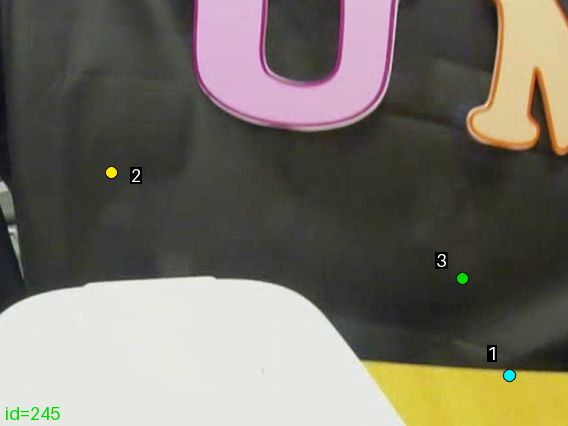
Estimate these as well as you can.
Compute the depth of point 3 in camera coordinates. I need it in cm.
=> roughly 59.5 cm
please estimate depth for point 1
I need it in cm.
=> roughly 49.7 cm
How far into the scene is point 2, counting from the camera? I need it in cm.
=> roughly 56.6 cm
